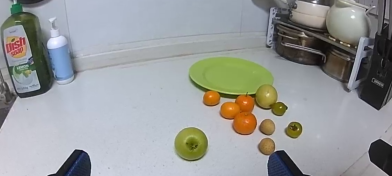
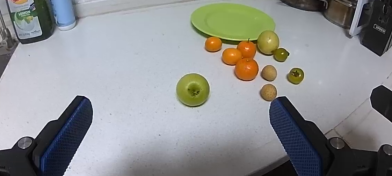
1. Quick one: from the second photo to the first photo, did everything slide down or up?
down
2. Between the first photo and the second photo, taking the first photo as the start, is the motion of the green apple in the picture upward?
yes
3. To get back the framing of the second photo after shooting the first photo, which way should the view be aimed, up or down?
down
